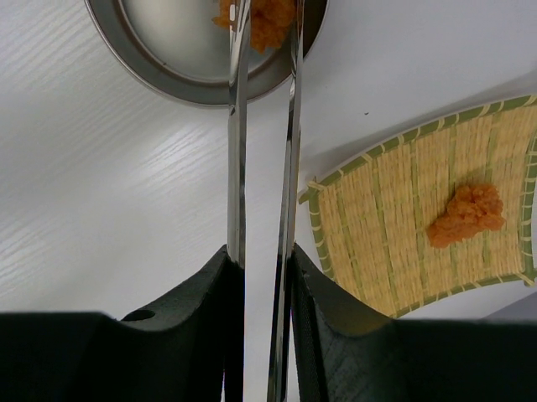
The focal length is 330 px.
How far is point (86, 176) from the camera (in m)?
0.227
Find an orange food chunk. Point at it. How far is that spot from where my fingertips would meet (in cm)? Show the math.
Where the fingertips would meet: at (260, 248), depth ≈ 14.9 cm
Orange food chunk: at (476, 205), depth ≈ 26.8 cm
Forward = object depth − fingertip depth = 26.8 − 14.9 = 11.9 cm
Right of the fingertips ≈ 17.5 cm
Down from the fingertips ≈ -1.9 cm
Total distance = √(forward² + right² + down²) = √(11.9² + 17.5² + (-1.9)²) = 21.2 cm
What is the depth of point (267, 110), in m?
0.228
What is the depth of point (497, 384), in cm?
3.0
